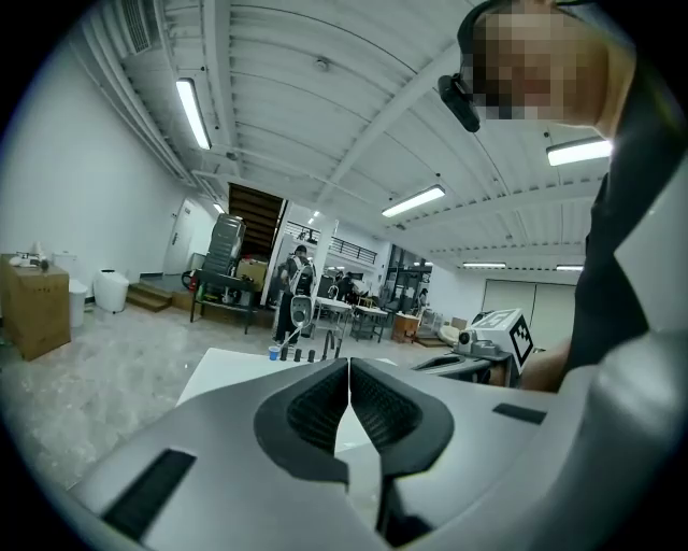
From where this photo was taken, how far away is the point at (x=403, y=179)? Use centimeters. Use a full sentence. Relative to the camera, the point at (x=403, y=179) sits at a depth of 219.1 centimeters.
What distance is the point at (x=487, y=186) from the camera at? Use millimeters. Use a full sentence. The depth of the point at (x=487, y=186) is 1670 millimeters.
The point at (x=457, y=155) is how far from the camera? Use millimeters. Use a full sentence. The point at (x=457, y=155) sits 1431 millimeters from the camera.
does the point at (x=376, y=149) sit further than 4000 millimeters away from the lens No.
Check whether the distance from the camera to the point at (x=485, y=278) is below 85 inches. No.
